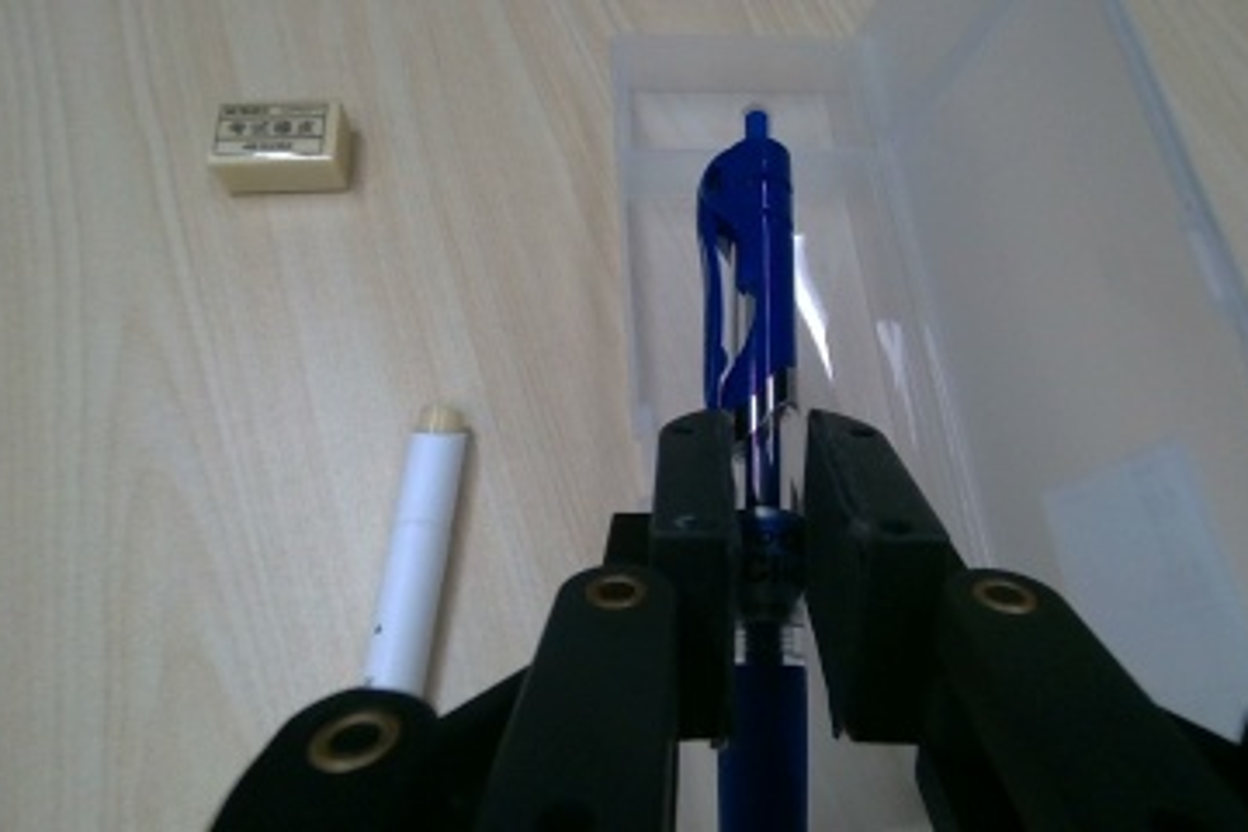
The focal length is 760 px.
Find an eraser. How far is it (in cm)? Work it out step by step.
Position in the image: (282, 140)
Edges: (280, 105), (280, 188)
Size in the image = 188 - 105 = 83 px
Actual size ≈ 2.2 cm
Distance from the camera = focal length * actual size / size in the image = 760 * 2.2 / 83 = 20.1 cm
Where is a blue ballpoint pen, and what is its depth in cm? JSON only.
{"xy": [743, 220], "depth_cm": 11.1}
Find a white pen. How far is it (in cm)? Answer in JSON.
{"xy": [400, 646], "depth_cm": 15.6}
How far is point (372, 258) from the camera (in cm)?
20.2
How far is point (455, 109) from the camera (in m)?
0.224
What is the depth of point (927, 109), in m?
0.193
